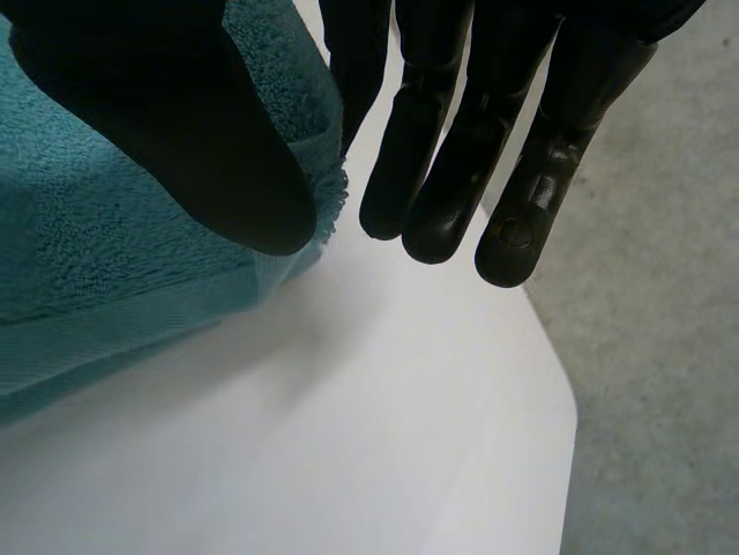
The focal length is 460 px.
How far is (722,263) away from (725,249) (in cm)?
1.4

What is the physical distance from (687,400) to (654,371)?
0.044 metres

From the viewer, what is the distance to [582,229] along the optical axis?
0.504 meters

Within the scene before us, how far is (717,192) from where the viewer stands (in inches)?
17.14

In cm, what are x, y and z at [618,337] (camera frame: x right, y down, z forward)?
(28.7, 7.2, 51.3)

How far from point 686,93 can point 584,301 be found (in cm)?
23.0

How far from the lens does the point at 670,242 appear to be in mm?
465

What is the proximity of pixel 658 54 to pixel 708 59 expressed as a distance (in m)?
0.040

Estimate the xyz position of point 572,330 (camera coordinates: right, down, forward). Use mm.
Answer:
(245, 67, 538)

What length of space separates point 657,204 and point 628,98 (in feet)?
0.361

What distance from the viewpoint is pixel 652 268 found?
18.84 inches

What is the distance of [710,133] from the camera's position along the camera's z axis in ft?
1.399

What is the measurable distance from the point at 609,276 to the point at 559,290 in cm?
5.5

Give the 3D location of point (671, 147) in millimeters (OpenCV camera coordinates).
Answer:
(302, -124, 444)

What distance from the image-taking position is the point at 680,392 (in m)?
0.494

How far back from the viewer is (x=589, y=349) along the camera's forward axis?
1.751ft

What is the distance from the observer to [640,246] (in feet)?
1.574

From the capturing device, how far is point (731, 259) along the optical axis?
1.451ft
